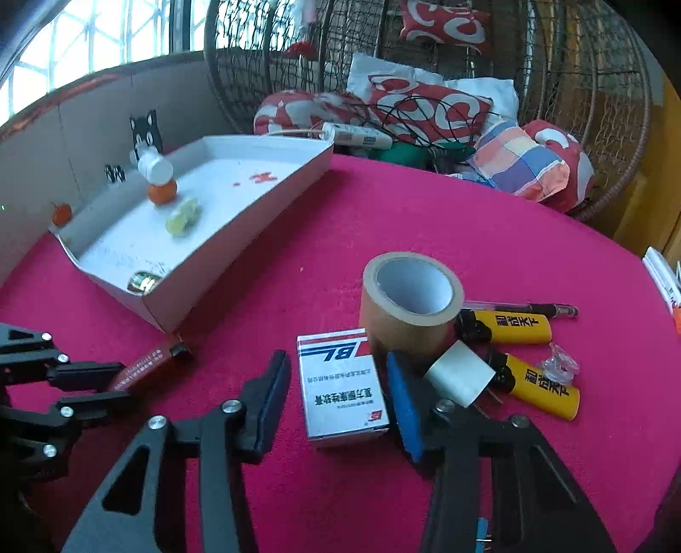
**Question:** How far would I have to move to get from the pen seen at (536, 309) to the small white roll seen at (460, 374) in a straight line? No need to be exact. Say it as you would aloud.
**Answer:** eleven centimetres

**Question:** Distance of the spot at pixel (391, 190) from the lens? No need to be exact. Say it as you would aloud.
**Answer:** twenty-nine centimetres

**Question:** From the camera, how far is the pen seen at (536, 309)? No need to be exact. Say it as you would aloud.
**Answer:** sixteen centimetres

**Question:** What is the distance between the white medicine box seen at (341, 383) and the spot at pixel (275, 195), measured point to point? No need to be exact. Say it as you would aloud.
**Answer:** eighteen centimetres

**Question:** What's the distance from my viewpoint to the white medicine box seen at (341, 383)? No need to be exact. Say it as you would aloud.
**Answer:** ten centimetres

